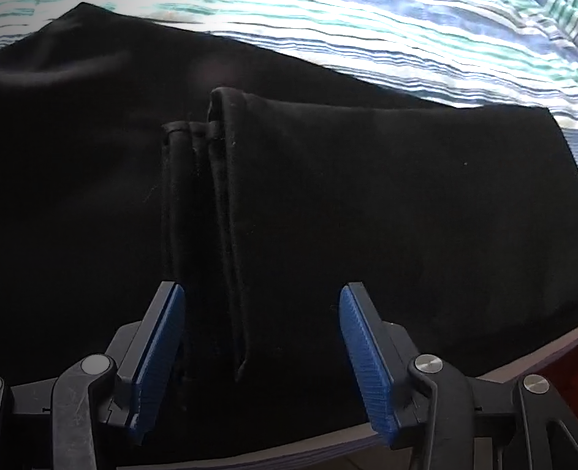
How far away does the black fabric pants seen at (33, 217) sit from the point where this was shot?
6.0 inches
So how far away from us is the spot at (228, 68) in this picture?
8.3 inches
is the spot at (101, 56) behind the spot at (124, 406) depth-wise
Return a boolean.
true
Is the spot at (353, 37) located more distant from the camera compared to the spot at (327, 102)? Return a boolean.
true
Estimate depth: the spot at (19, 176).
6.1 inches
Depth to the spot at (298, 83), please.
8.6 inches
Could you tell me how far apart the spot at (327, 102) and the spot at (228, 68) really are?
2.5 inches
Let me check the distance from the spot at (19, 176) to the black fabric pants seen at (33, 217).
1.0 inches
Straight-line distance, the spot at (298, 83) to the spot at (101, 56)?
4.9 inches
